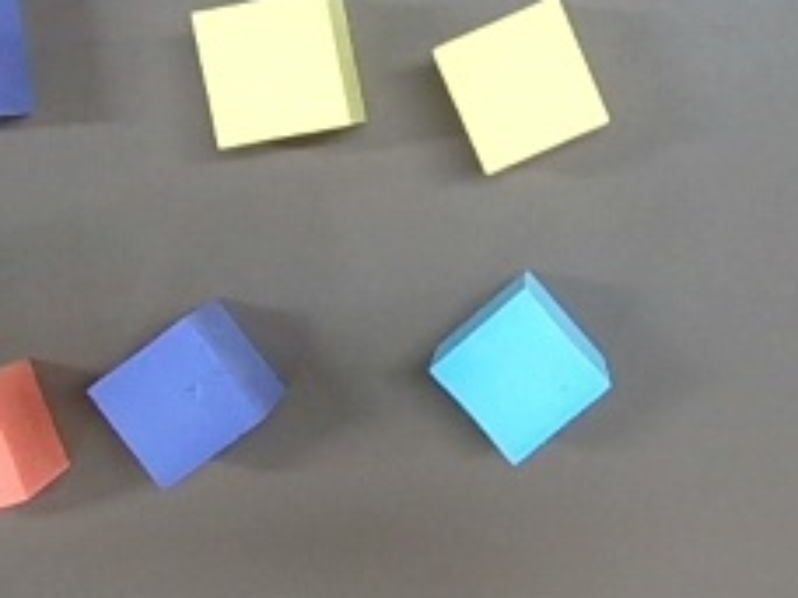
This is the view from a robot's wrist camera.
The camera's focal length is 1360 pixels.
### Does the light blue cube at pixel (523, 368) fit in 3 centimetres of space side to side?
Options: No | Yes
No

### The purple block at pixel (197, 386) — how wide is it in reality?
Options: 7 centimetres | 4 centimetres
7 centimetres

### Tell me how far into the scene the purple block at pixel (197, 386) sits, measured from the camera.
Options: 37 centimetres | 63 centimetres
63 centimetres

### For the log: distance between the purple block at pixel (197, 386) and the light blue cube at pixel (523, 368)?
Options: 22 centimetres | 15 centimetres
15 centimetres

